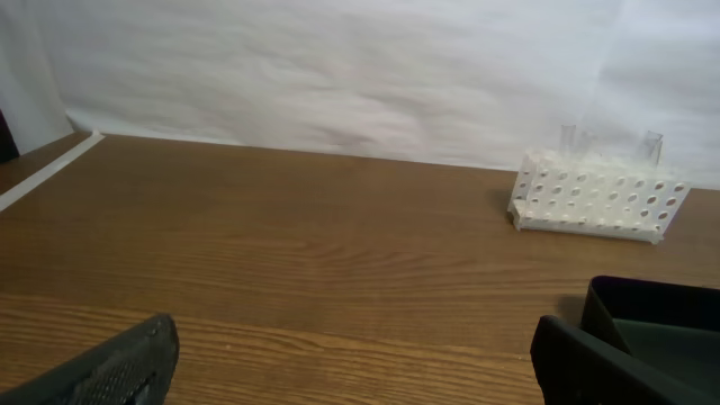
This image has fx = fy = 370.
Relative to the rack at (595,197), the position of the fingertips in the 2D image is lower.
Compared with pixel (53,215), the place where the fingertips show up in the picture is lower.
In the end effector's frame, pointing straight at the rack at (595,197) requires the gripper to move down.
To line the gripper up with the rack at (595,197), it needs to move 26.6 cm to the right.
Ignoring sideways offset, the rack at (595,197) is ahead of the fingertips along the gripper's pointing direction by 33.3 cm.
